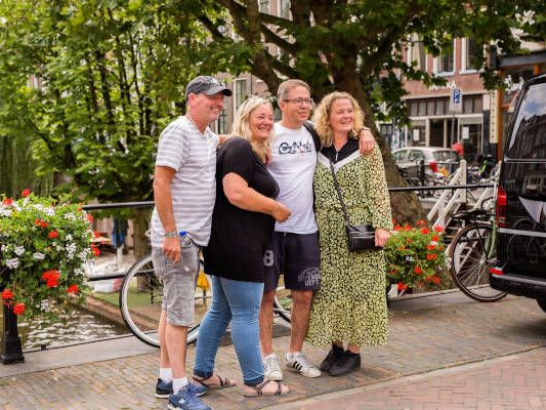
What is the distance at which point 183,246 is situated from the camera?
4.17m

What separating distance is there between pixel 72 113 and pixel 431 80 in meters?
8.47

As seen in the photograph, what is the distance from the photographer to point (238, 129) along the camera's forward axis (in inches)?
176

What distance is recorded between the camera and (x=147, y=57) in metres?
13.5

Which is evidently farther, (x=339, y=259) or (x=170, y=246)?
(x=339, y=259)

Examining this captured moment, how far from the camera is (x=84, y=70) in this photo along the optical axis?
55.3 ft

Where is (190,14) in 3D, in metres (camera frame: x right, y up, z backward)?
(-1.31, 3.00, -11.30)

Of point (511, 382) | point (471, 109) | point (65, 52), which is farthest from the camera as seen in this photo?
point (471, 109)

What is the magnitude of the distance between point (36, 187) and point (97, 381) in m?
22.0

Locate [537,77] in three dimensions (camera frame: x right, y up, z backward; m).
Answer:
(2.19, 1.06, -5.92)

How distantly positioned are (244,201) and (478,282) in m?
4.17

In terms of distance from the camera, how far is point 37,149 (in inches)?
723

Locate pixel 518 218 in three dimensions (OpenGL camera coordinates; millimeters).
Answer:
(2022, -114, -5873)

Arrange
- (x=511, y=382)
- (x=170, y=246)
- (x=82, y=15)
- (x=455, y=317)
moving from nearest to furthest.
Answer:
(x=170, y=246) → (x=511, y=382) → (x=455, y=317) → (x=82, y=15)

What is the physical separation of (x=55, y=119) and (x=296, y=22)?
8346mm

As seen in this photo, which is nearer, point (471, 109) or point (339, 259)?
point (339, 259)

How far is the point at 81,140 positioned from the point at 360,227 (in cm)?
1357

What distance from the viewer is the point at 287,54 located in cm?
1294

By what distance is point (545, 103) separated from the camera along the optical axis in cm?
579

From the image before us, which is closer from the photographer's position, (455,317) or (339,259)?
(339,259)

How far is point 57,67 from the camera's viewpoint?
646 inches

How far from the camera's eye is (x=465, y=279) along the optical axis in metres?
7.40

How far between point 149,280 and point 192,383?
1923 mm
